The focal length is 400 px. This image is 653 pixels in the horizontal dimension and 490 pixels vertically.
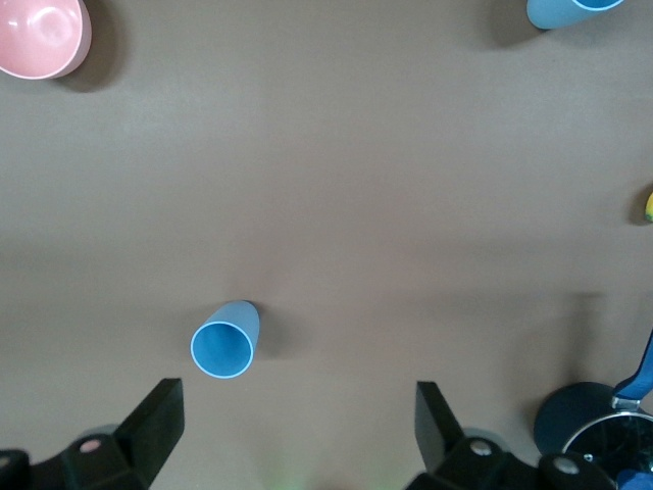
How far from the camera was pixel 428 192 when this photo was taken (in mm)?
547

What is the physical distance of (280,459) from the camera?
0.65 metres

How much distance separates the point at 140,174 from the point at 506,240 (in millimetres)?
524

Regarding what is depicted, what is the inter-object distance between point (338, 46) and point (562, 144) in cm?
32.8

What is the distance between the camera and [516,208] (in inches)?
21.68

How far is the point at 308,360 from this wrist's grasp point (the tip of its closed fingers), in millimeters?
459

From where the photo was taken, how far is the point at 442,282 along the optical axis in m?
0.58

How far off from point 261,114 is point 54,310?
43.1 cm

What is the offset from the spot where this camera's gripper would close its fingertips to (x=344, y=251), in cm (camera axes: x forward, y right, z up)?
(40.4, 3.3, 5.3)

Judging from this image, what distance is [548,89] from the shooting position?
0.52 m

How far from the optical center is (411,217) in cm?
55.5

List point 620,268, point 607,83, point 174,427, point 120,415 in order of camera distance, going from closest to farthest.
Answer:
point 174,427
point 607,83
point 620,268
point 120,415

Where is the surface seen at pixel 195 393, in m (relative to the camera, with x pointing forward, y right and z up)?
(0.623, -0.212, -0.233)

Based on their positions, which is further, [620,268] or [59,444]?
[59,444]

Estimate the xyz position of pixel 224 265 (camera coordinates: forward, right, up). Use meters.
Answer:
(0.574, -0.151, -0.028)

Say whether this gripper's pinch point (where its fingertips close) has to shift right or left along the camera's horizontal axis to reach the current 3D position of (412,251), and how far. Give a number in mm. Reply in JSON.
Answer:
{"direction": "right", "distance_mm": 131}

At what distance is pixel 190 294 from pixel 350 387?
0.28 m

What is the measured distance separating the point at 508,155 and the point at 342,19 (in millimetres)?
283

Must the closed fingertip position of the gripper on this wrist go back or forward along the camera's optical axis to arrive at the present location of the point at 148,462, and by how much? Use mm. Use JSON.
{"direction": "back", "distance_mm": 43}

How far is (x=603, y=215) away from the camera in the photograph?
552mm

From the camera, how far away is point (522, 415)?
626 mm

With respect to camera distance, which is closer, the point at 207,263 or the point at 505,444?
the point at 207,263

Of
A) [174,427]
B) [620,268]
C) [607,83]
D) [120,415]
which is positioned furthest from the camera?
[120,415]

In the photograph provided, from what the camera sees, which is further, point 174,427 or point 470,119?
point 470,119

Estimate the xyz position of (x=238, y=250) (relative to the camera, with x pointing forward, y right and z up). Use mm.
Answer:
(569, -131, -6)

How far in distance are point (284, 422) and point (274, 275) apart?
0.812ft

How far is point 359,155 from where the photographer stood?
53.7 centimetres
